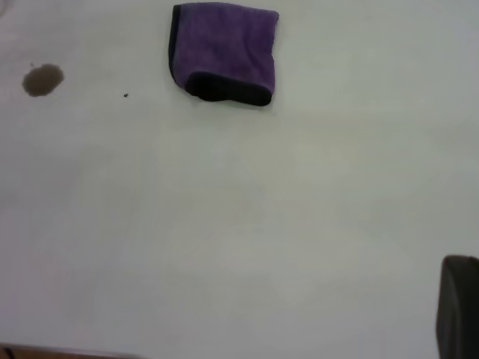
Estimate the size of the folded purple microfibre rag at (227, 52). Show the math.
Real span ≈ 10.7 cm
Edges: (169, 47), (272, 57)
Apparent span = √((272 − 169)² + (57 − 47)²) = 103 px
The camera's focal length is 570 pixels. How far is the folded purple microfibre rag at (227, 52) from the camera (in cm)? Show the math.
Depth = focal length × real span / apparent span = 570 × 10.7 / 103 = 59.2 cm
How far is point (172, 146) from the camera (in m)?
0.54
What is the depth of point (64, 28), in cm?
61.0
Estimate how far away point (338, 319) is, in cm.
45.7
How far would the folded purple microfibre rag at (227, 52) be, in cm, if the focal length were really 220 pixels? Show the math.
Depth = focal length × real span / apparent span = 220 × 10.7 / 103 = 22.9 cm
